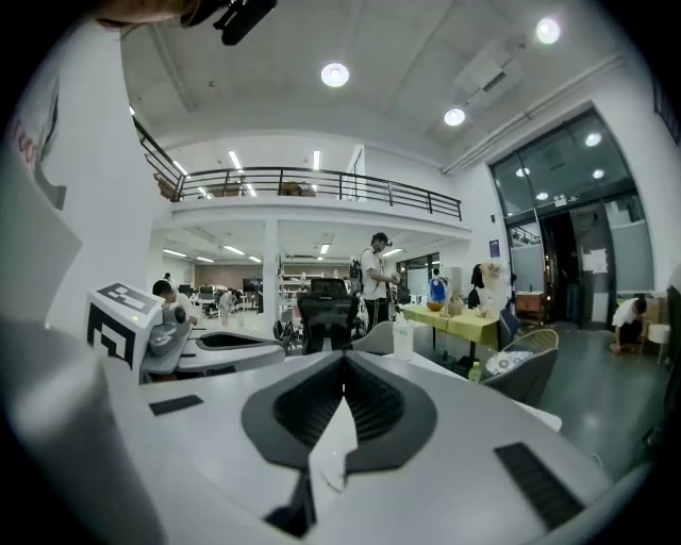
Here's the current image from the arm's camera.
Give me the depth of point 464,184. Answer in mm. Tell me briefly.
The camera sees point 464,184 at a depth of 4361 mm.
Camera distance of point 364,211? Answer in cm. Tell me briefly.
Point 364,211 is at a depth of 352.4 cm.
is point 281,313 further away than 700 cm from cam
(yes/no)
no
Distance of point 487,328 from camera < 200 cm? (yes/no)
yes
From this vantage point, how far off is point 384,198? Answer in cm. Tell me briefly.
Looking through the camera, point 384,198 is about 408.4 cm away.
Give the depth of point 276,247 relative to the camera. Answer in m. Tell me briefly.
The distance from the camera to point 276,247 is 3.148 m.
